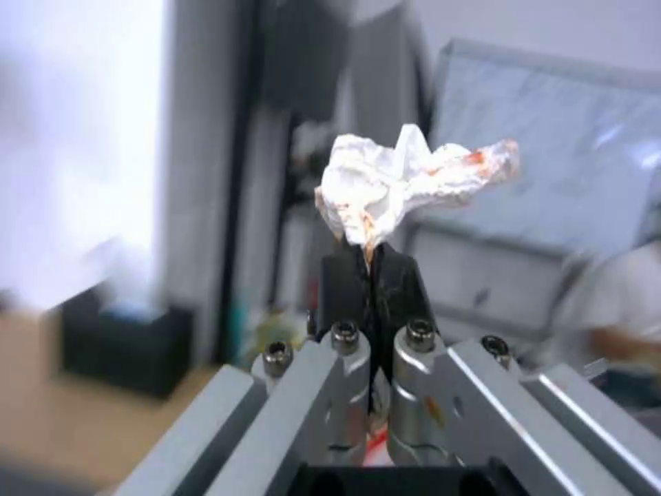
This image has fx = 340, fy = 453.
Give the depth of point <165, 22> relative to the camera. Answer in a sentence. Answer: Seen from the camera, point <165, 22> lies at a depth of 56.9cm.
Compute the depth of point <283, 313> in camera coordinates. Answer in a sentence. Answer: From the lens, point <283, 313> is about 111.9cm away.
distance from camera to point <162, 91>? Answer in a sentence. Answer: Measured from the camera, point <162, 91> is 59.3cm away.
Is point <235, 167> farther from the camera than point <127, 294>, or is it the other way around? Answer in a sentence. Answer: Of the two, point <235, 167> and point <127, 294>, the farther is point <235, 167>.
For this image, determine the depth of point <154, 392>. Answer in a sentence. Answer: The camera sees point <154, 392> at a depth of 55.3cm.
